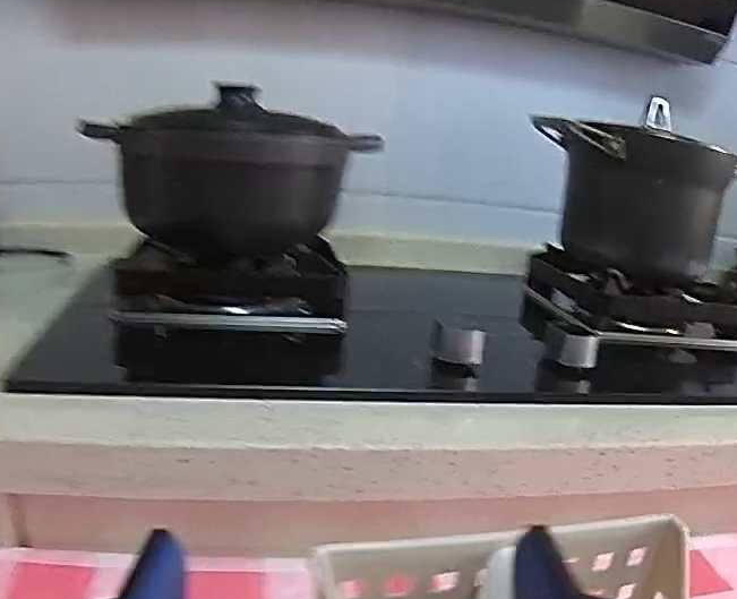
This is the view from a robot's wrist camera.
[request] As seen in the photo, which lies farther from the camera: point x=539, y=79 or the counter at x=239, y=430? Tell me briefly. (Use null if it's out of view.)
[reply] From the camera's viewpoint, the farther of point x=539, y=79 and the counter at x=239, y=430 is point x=539, y=79.
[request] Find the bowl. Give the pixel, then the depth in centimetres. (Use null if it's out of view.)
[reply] null
